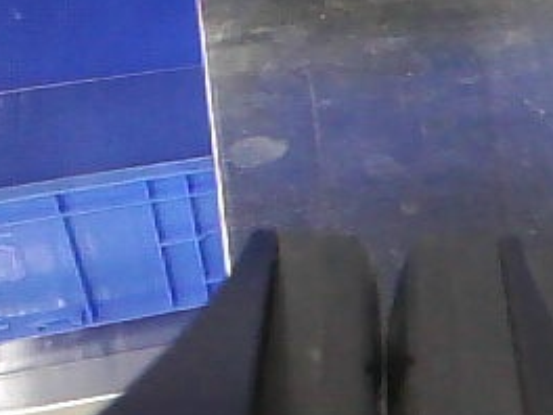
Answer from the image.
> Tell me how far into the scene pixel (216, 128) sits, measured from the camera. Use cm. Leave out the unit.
42.5
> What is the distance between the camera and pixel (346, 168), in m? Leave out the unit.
0.418
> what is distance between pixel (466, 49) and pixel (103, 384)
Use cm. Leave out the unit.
49.1
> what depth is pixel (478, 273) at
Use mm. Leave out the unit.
110
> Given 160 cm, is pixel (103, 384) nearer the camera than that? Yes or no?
Yes
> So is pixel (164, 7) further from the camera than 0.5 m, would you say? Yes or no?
Yes
